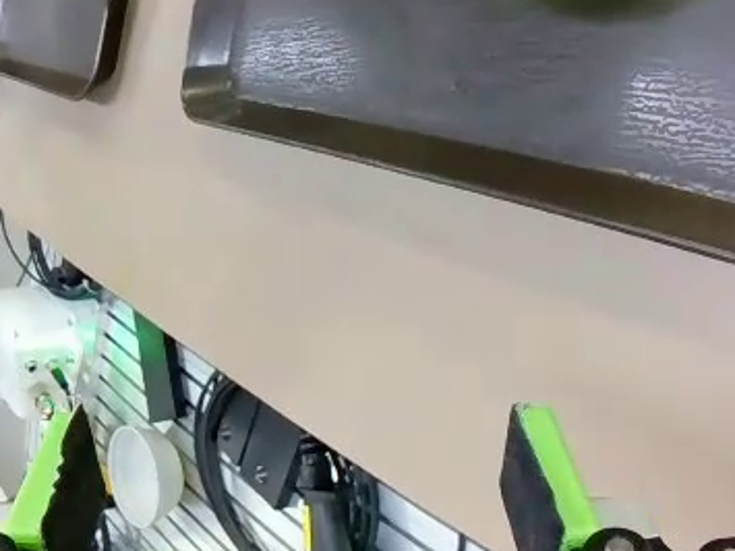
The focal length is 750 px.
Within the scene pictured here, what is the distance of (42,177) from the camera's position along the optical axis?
71.6 cm

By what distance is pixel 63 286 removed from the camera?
939mm

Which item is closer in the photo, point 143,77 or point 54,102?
point 143,77

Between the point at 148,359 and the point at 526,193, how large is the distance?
621 mm

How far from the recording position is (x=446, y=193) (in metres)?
0.36

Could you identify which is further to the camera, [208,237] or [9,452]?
[9,452]

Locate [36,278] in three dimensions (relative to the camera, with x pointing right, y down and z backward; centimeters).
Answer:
(-45.8, 1.0, -97.7)

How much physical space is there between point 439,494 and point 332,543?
24.1 cm

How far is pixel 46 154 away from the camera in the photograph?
27.71 inches

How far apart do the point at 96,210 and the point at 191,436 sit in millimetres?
281

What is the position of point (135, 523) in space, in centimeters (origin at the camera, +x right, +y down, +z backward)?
(-25.8, 28.7, -80.2)

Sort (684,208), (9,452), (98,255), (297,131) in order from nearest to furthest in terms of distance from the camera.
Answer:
(684,208) → (297,131) → (98,255) → (9,452)

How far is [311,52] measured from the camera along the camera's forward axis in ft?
1.37

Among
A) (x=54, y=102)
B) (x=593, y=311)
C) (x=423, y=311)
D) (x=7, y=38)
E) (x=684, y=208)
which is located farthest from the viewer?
(x=7, y=38)

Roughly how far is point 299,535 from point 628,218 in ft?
1.63

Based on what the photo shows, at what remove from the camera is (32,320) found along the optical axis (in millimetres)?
913

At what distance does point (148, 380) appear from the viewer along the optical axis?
825 millimetres

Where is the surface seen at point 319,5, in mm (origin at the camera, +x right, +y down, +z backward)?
(-25, -154, -410)

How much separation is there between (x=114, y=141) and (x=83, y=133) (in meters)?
0.07

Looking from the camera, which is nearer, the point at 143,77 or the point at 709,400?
the point at 709,400

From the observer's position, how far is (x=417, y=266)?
0.38 metres

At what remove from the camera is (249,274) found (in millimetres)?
469

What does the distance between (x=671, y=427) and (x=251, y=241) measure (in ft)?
0.92
